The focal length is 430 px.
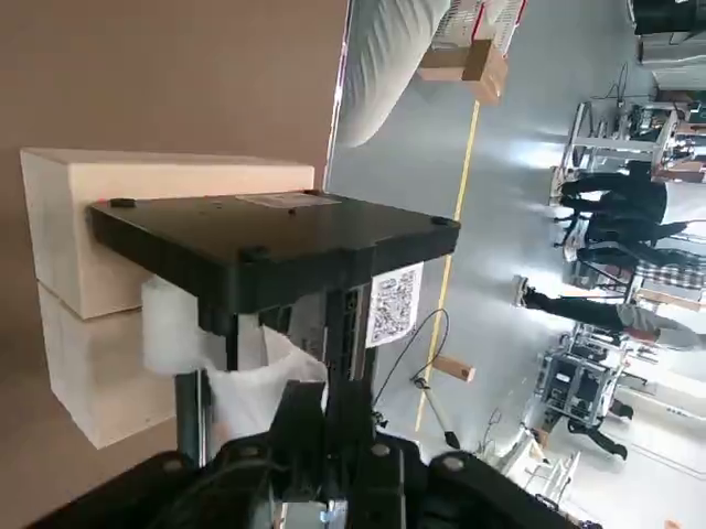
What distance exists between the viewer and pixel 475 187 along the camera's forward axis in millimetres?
2603

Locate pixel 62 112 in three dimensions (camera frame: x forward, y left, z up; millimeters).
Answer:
(312, 217, 115)

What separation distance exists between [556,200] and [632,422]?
144.07 inches

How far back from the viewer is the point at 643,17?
177.88 inches

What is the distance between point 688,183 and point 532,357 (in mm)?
2308

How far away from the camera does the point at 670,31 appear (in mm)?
4568

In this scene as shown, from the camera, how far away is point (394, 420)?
8.453 feet

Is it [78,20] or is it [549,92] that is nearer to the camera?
[78,20]

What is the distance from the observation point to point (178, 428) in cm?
27.7

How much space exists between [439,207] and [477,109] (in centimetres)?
59.9

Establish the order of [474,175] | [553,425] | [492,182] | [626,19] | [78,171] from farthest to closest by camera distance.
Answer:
[553,425] > [626,19] > [492,182] > [474,175] > [78,171]

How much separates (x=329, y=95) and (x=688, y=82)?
6.42 m

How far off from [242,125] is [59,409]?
0.31 m

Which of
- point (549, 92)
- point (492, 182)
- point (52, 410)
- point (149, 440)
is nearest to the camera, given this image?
point (52, 410)

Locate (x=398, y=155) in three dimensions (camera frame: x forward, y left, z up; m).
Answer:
(1.903, -0.189, 0.505)

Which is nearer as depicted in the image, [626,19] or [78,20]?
[78,20]

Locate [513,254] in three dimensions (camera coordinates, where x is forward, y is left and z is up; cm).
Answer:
(345.4, -127.3, 12.2)

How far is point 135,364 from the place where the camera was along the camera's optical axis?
11.87 inches

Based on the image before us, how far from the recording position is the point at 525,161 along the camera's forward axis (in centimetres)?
314.2

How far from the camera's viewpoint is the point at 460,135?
229.1cm

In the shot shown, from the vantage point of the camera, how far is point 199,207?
273mm

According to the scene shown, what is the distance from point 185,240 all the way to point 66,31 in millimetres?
227

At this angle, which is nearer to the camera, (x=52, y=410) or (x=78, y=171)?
(x=78, y=171)
